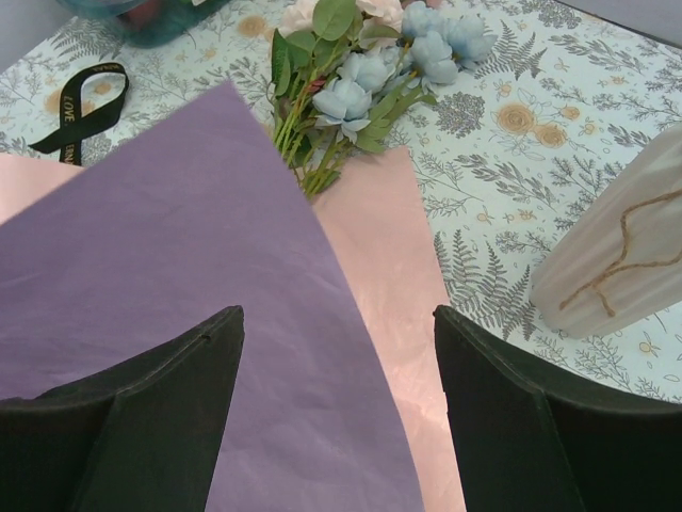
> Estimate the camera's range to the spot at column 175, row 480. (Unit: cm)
9.0 centimetres
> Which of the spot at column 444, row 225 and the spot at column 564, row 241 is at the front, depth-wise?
the spot at column 564, row 241
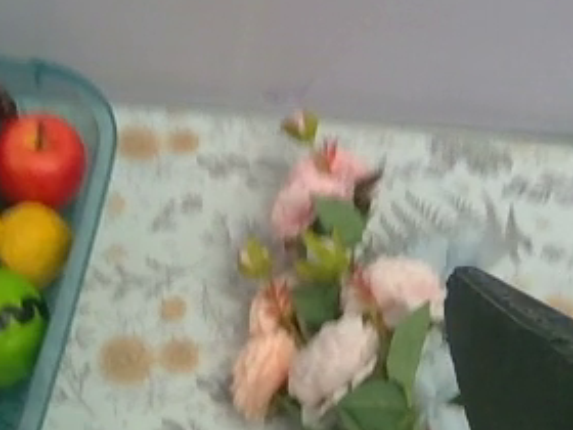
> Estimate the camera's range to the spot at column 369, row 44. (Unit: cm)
69.9 centimetres
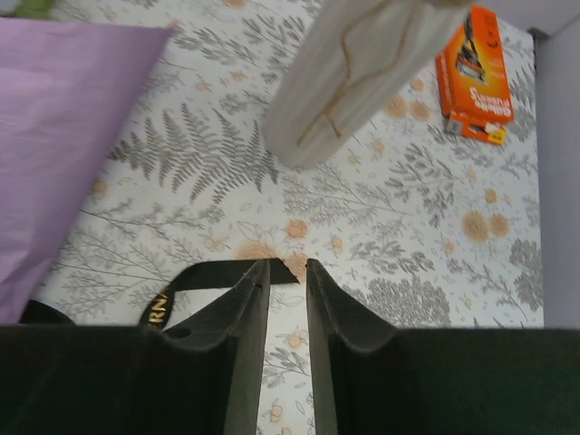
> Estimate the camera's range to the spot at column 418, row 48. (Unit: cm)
20.1 centimetres
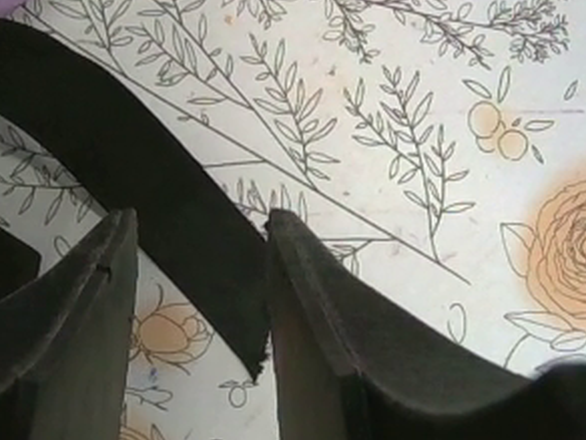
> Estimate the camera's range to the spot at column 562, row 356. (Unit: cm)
22.7 centimetres
